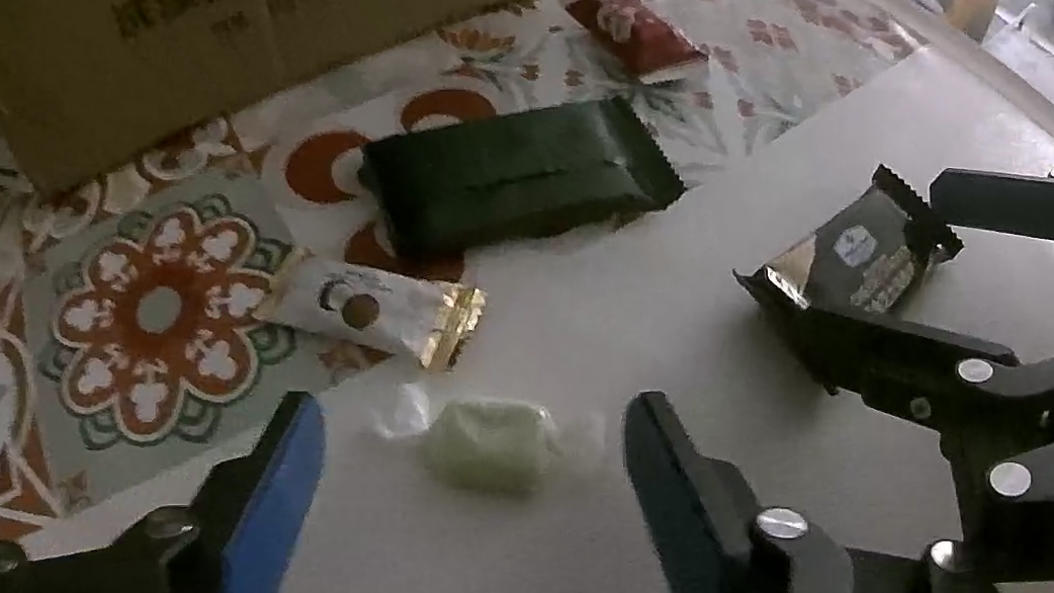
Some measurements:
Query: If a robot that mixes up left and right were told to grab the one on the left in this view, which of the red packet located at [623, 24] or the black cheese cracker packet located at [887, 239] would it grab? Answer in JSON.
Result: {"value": "the black cheese cracker packet"}
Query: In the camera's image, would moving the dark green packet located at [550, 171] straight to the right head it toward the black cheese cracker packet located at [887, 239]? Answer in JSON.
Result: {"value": "yes"}
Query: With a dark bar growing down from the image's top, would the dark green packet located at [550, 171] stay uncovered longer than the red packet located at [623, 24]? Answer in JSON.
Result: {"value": "yes"}
